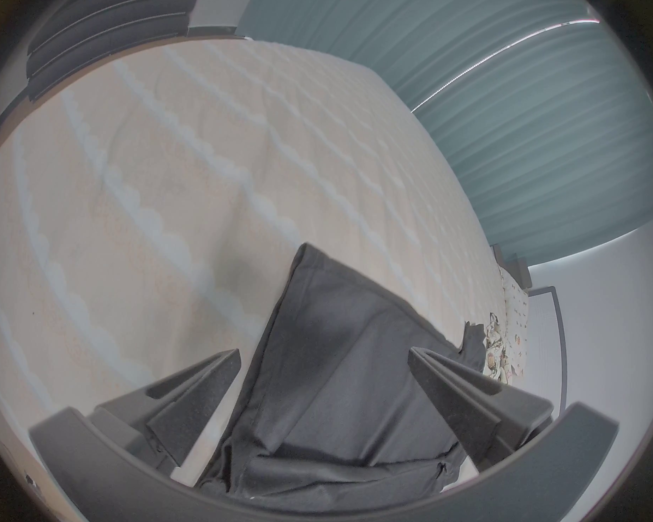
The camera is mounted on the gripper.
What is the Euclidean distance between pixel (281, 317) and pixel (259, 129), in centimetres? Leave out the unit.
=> 19.6
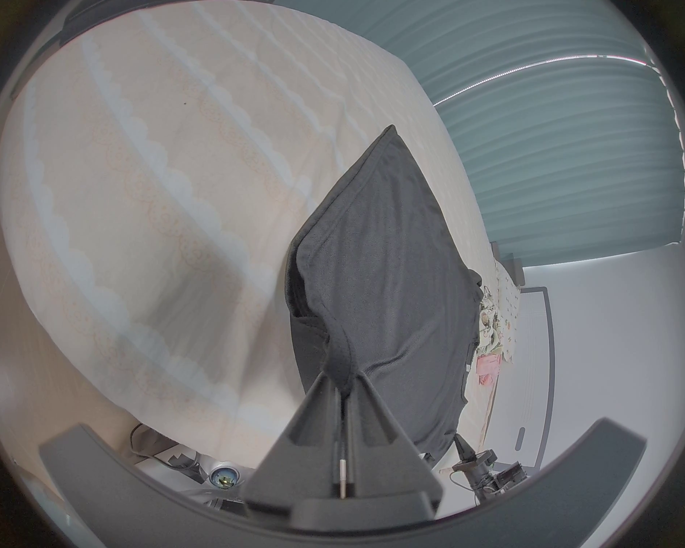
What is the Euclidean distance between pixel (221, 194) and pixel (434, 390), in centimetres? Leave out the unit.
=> 40.3
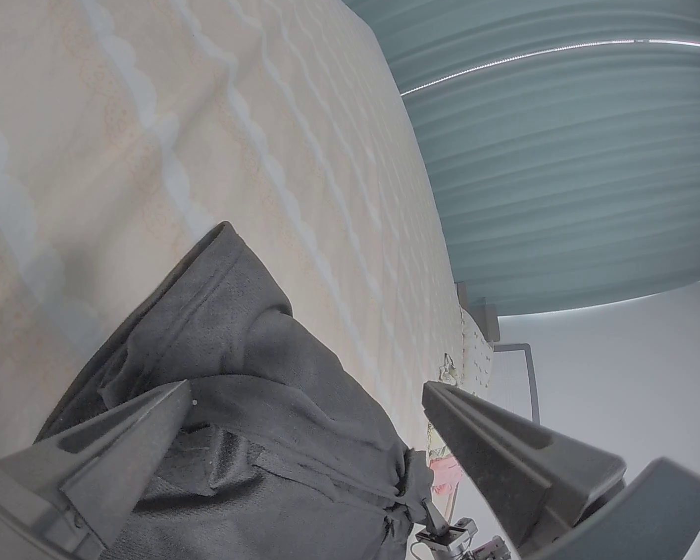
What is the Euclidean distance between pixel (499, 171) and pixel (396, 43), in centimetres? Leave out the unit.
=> 93.9
